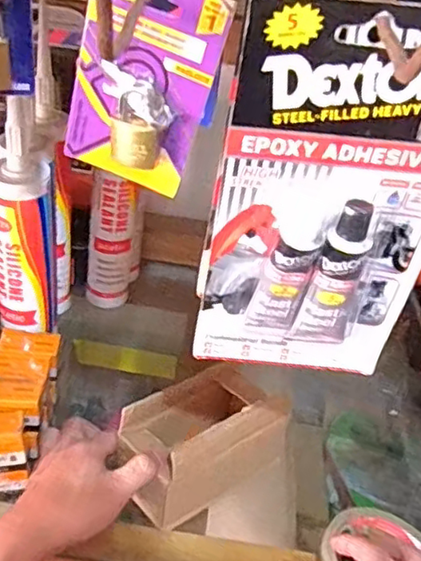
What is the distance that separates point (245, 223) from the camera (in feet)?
0.900

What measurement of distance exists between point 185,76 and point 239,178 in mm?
47

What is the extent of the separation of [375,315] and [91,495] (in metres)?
0.228

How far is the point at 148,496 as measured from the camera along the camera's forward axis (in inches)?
18.46

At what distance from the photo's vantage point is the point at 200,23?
0.732ft

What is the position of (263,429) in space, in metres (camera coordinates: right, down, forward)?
(0.040, 0.115, 0.485)

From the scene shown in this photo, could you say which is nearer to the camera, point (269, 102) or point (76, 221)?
point (269, 102)

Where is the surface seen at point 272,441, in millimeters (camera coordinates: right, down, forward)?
(49, 130, 509)

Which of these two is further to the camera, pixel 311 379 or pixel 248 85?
pixel 311 379

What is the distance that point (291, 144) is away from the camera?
0.248 metres

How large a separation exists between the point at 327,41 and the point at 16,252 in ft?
1.101

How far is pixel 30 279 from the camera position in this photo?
0.503 m

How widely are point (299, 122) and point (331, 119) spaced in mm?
12

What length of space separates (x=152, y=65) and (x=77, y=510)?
11.62 inches

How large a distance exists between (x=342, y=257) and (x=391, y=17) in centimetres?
9.4

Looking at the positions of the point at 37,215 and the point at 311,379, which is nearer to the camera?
the point at 37,215

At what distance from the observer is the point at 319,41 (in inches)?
8.80

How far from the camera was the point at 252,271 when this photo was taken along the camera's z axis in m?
0.294

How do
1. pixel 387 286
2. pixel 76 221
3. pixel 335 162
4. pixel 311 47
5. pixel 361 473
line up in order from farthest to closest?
1. pixel 361 473
2. pixel 76 221
3. pixel 387 286
4. pixel 335 162
5. pixel 311 47

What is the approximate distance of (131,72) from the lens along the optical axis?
24.2 centimetres

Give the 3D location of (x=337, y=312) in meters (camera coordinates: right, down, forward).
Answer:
(0.058, 0.014, 0.291)

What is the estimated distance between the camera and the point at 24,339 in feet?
1.714

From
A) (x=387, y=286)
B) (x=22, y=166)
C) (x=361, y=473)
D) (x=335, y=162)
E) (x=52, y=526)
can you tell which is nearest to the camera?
(x=335, y=162)
